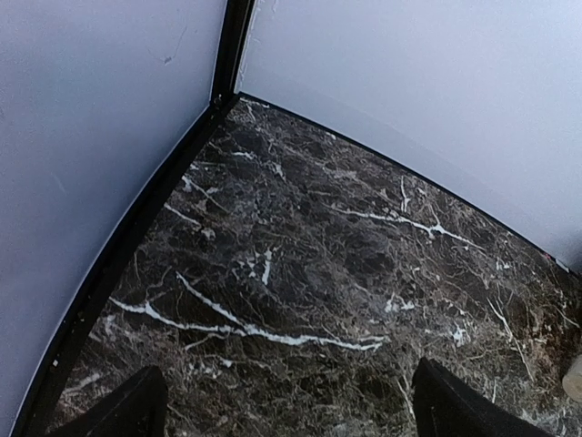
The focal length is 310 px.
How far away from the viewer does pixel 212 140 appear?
394 mm

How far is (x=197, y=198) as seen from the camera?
0.344 meters

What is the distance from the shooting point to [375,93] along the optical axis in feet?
1.403

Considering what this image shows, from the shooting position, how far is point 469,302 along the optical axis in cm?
37.4

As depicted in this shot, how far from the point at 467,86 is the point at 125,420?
1.611ft

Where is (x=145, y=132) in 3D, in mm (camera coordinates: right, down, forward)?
(-157, -99, 322)

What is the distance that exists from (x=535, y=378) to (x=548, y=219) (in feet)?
1.041

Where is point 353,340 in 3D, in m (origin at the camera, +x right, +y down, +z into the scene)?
(0.074, 0.127, 0.306)

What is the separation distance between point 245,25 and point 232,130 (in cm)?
16.0

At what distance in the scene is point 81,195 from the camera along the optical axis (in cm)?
24.5

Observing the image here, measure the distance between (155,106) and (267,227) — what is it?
18.9cm

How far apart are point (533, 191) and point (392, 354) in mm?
415

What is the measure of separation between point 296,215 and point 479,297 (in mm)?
297

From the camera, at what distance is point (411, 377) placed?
0.978ft

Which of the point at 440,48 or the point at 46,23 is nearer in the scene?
the point at 46,23

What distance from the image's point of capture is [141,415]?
7.4cm

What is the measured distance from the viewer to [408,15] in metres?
0.320

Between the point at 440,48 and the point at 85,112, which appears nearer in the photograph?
the point at 85,112

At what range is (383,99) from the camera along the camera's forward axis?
43.1cm

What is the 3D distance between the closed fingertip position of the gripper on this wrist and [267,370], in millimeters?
197

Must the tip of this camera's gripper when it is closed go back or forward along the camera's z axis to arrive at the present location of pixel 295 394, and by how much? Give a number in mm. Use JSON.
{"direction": "forward", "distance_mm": 169}

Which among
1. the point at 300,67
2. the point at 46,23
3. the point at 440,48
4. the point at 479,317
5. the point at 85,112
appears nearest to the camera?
the point at 46,23

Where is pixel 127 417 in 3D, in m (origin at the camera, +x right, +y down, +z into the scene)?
(-0.043, 0.054, 0.066)

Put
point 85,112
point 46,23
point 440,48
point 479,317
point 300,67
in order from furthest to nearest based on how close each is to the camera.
point 300,67 → point 479,317 → point 440,48 → point 85,112 → point 46,23

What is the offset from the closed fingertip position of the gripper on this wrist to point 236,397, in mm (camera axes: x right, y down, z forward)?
(-44, 106, 155)

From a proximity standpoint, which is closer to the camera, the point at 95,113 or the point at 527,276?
the point at 95,113

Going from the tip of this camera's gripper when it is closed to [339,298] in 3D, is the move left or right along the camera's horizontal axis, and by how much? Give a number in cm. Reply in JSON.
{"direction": "right", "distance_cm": 5.9}
